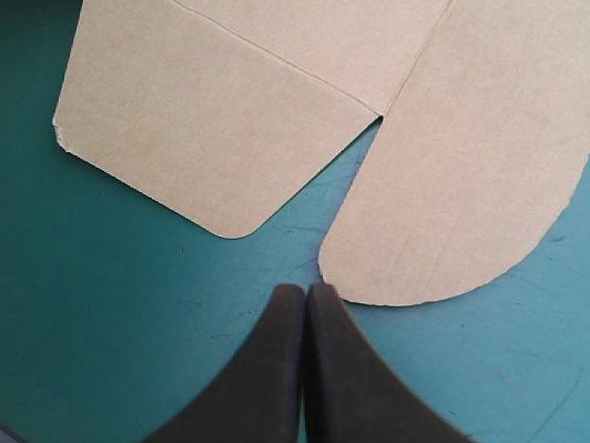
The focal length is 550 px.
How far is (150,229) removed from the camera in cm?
26.9

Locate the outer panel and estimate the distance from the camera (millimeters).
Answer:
[477,161], 238 millimeters

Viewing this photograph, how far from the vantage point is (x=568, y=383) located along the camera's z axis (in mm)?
229

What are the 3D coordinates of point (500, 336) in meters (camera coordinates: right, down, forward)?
(0.085, 0.048, 0.233)

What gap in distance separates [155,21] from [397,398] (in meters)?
0.23

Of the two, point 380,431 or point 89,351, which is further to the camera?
point 89,351

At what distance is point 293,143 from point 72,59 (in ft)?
0.39

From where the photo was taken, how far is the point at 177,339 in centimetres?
26.6

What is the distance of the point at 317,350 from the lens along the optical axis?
0.305 feet

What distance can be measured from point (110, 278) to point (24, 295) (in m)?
0.04

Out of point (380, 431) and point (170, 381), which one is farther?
point (170, 381)

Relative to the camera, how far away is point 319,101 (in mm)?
250

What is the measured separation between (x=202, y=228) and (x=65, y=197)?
0.232 feet

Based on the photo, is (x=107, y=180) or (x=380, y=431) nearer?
(x=380, y=431)

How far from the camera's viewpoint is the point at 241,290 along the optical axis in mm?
262

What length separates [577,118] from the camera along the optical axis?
9.32 inches

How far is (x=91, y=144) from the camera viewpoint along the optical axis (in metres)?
0.26

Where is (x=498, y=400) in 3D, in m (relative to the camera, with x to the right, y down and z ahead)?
(0.083, 0.072, 0.230)
